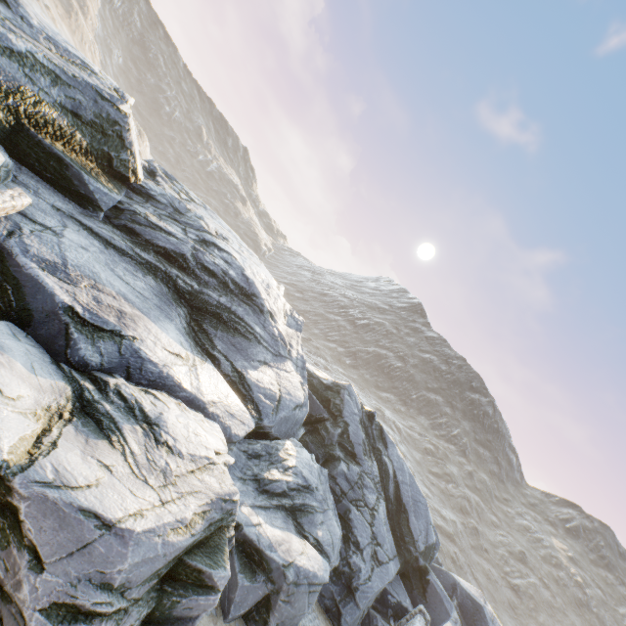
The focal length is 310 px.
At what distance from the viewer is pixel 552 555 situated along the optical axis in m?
66.2

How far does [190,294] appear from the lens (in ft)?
44.6

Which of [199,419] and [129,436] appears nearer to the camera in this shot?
[129,436]

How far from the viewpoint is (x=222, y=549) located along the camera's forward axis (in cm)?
730

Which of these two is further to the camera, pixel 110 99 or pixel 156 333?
pixel 110 99

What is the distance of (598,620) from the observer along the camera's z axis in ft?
194

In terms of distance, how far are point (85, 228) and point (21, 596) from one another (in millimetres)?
10349

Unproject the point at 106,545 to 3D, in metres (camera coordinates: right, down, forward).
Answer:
(-3.18, 3.57, 4.81)

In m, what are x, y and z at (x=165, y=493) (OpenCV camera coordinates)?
(-2.90, 3.55, 6.16)

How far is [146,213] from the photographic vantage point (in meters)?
13.5

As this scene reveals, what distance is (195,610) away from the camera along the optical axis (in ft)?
21.0

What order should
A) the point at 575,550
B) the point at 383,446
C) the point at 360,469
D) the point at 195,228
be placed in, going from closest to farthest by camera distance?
the point at 195,228 < the point at 360,469 < the point at 383,446 < the point at 575,550

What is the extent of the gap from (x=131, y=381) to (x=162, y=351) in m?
1.49

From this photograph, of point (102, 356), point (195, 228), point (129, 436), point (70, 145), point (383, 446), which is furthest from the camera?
point (383, 446)

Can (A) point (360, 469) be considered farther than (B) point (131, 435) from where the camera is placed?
Yes

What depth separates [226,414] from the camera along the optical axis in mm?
10734

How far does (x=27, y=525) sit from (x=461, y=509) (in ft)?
227

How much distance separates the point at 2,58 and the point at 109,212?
4.94m

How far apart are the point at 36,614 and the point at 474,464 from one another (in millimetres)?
93137

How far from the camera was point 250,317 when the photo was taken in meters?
15.9

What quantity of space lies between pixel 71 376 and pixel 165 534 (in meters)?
4.33

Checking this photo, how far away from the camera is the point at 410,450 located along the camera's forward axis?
62.7 meters

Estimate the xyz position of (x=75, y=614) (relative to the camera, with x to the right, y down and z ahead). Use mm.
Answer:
(-3324, 4229, 4387)
